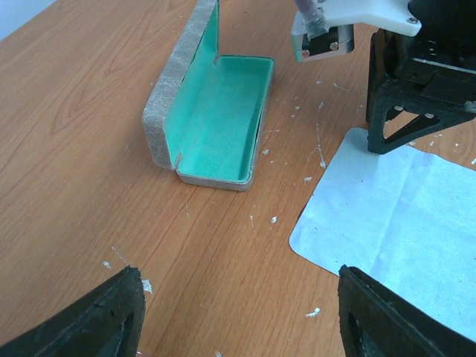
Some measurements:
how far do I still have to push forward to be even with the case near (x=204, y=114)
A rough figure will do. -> About 23 cm.
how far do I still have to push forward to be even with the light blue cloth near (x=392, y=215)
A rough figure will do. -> About 13 cm.
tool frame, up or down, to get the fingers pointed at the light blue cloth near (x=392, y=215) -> It's down.
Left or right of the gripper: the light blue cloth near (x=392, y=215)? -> Pretty sure it's right.
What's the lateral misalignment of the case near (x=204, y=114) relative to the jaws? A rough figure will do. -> Around 4 cm left.
